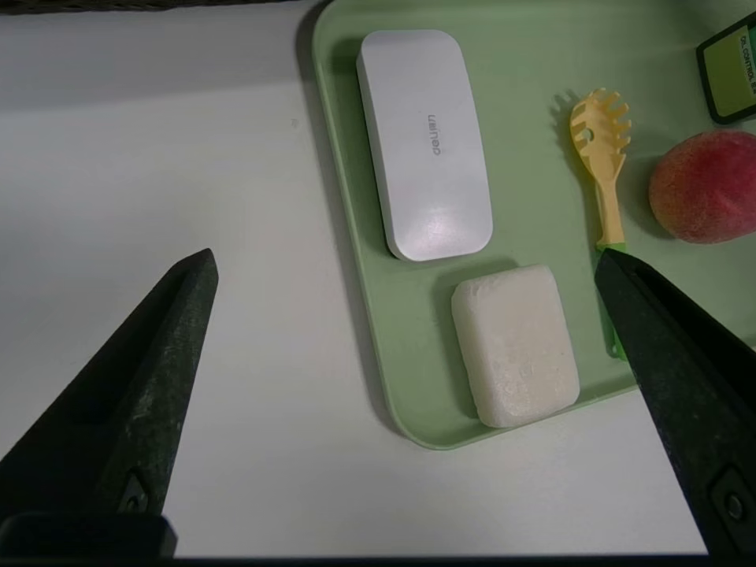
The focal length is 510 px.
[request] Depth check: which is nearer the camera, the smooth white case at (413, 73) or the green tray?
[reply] smooth white case
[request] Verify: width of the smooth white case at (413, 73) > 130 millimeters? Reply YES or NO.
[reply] NO
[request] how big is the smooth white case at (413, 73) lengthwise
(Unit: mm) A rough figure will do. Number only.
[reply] 130
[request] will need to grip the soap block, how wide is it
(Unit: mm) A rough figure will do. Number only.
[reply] 63
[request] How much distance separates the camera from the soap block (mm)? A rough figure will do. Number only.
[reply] 285
